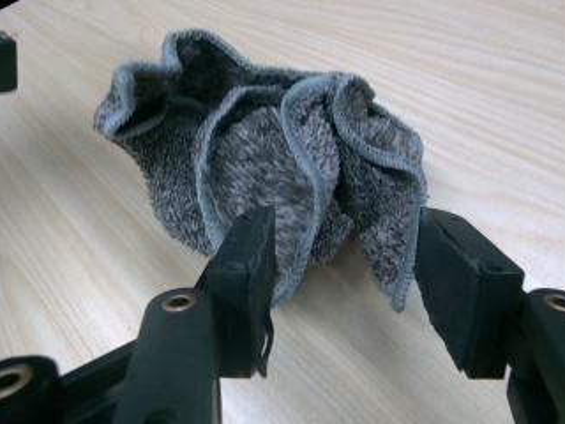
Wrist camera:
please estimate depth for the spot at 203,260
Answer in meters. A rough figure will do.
The camera sees the spot at 203,260 at a depth of 0.20 meters.
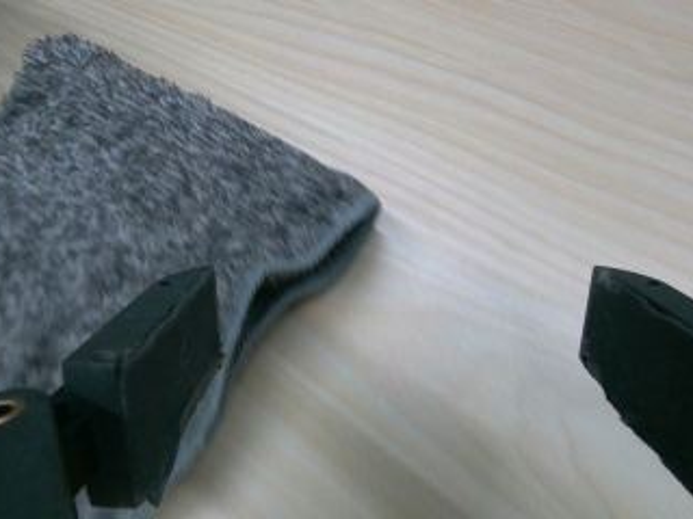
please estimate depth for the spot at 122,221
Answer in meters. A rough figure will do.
The camera sees the spot at 122,221 at a depth of 0.15 meters.
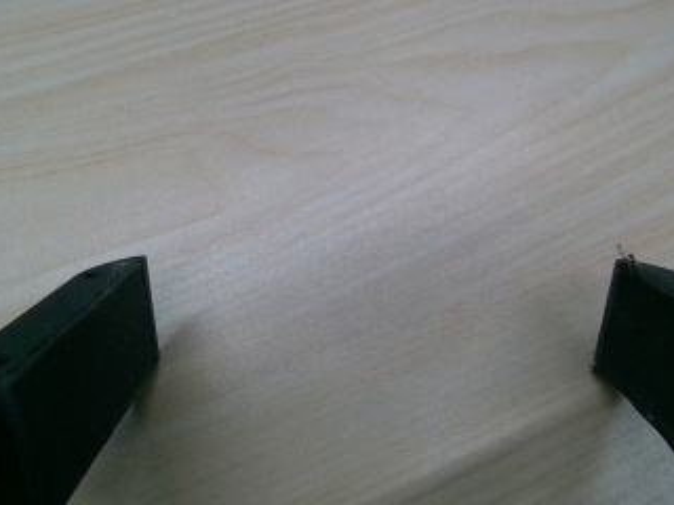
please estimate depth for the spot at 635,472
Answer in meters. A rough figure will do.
The camera sees the spot at 635,472 at a depth of 0.09 meters.
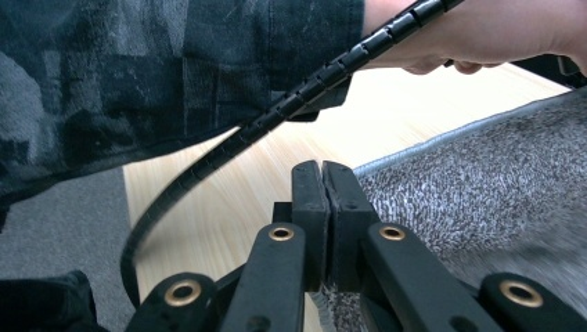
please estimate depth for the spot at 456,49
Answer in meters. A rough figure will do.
The camera sees the spot at 456,49 at a depth of 0.15 meters.
